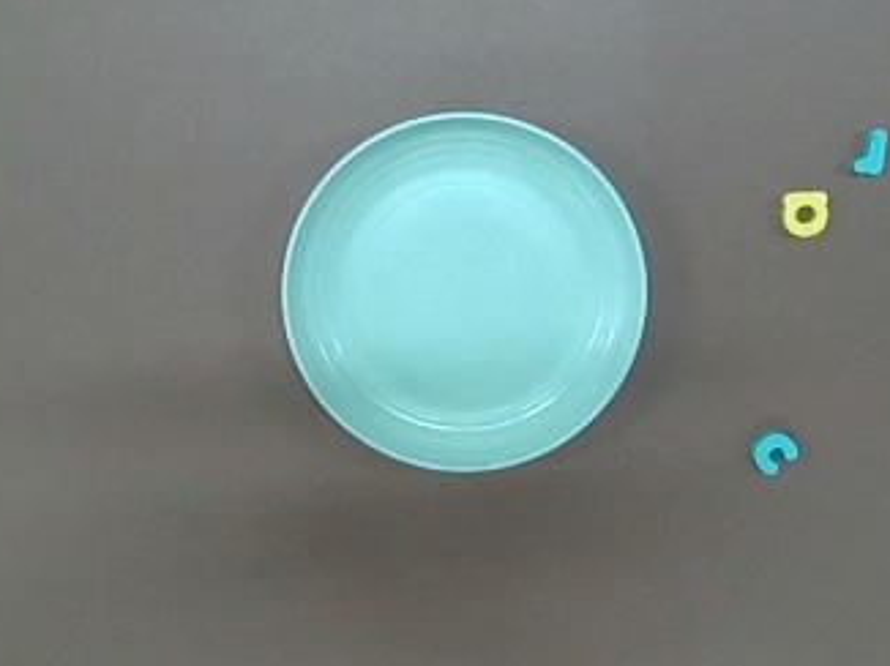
The breadth of the green plate is about 19.7 centimetres.
In camera coordinates, the green plate has a depth of 59.1 centimetres.
